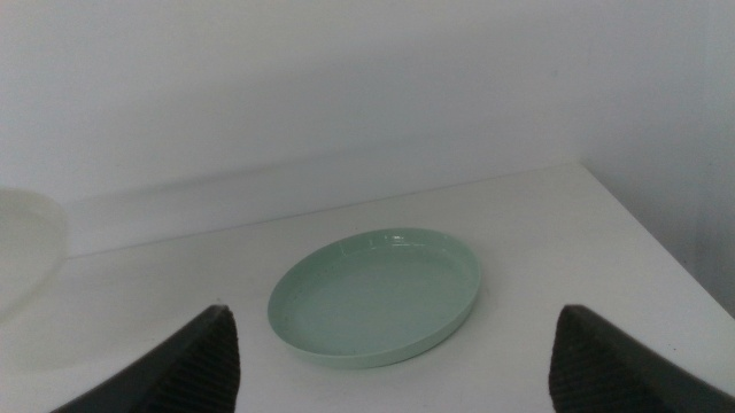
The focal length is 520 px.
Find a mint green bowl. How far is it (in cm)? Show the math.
Pixel: (373, 298)
Opposite edges: (271, 324), (479, 272)
Apparent size = sqrt((479 - 271)**2 + (324 - 272)**2) = 214 px
True size ~ 18.0 cm
Depth = focal length * true size / apparent size = 520 * 18.0 / 214 = 43.7 cm
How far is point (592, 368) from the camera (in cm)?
10.0
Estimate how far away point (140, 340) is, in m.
0.473
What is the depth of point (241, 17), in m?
0.558
